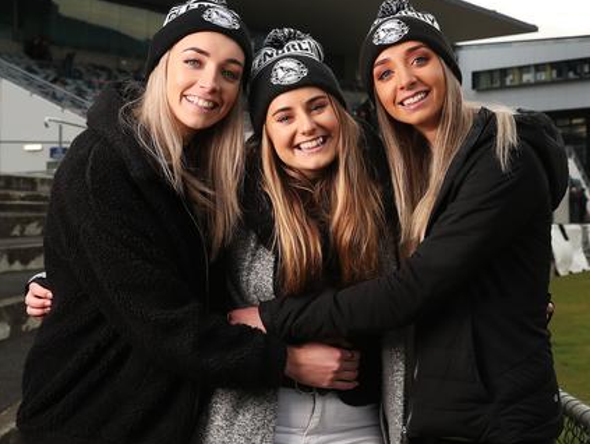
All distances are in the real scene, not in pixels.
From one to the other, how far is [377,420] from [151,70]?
3.71 feet

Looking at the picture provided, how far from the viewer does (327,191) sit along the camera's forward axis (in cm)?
252

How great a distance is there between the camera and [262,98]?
258 centimetres

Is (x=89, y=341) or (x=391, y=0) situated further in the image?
(x=391, y=0)

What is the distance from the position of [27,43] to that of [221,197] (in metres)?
31.4

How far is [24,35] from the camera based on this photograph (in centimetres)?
3265

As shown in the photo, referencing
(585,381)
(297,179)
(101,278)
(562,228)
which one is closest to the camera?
(101,278)

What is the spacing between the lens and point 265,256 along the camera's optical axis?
241 cm

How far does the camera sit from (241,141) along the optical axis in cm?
255

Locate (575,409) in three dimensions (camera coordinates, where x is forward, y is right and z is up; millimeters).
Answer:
(2810, 855, -573)

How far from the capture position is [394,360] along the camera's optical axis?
2.37m

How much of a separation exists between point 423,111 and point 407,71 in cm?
12

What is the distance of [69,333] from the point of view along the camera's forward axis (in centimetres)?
222

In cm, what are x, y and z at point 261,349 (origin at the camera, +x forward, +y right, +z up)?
(220, -8, -31)

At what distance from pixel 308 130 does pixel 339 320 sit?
55cm

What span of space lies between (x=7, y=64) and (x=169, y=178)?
24466 millimetres

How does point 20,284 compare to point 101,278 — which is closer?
point 101,278

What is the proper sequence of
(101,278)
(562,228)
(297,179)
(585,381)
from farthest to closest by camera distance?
(562,228) → (585,381) → (297,179) → (101,278)

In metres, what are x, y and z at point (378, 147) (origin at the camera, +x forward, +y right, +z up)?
(2.67, 0.24, 0.22)

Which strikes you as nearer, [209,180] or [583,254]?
[209,180]

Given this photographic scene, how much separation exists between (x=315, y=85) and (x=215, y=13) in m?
0.33

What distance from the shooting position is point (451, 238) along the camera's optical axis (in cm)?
221

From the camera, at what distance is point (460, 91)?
2.53 meters
